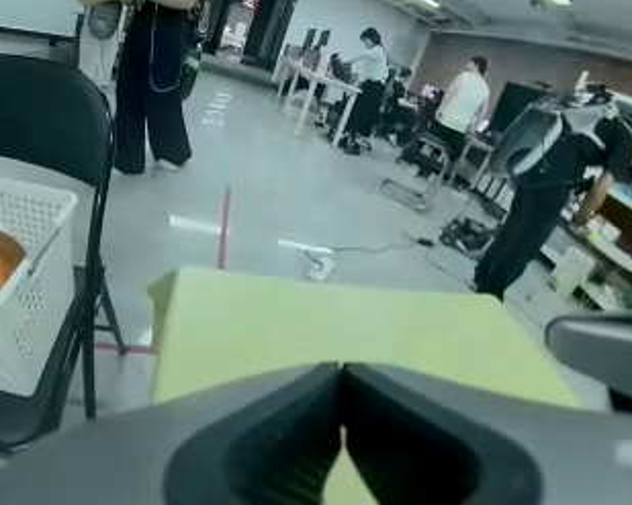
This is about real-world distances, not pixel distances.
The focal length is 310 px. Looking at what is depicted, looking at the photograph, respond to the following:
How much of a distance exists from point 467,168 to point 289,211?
11.573 ft

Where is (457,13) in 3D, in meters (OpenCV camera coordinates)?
(2.348, -3.977, 3.919)

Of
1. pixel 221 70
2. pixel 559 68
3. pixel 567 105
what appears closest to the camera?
pixel 567 105

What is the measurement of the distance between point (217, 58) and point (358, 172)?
389.2cm

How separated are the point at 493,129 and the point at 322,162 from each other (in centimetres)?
259.3

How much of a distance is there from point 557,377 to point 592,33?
14.729 ft

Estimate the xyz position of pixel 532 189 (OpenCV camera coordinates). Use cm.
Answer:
(111.4, -30.3, 134.7)

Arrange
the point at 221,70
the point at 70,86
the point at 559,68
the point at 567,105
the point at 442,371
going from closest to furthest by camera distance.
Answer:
the point at 70,86, the point at 442,371, the point at 567,105, the point at 559,68, the point at 221,70

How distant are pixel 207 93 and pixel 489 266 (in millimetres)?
3910

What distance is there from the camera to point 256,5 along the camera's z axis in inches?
171.19

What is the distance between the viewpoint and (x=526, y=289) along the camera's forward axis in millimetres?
2115

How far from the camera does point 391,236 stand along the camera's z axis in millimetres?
2096

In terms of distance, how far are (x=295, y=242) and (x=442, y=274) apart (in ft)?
3.16

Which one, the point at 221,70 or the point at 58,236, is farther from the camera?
the point at 221,70

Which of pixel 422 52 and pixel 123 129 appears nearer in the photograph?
pixel 123 129

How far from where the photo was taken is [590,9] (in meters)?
2.05

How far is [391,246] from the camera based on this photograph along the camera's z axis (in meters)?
1.97

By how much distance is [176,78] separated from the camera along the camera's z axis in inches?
55.32

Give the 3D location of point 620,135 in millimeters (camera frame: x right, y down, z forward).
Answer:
(1529, -539, 1060)

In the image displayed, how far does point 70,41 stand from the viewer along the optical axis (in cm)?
266.2

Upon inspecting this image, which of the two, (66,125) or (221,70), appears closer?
(66,125)

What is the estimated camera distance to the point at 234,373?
19.68 inches

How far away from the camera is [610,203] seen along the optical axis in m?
2.27
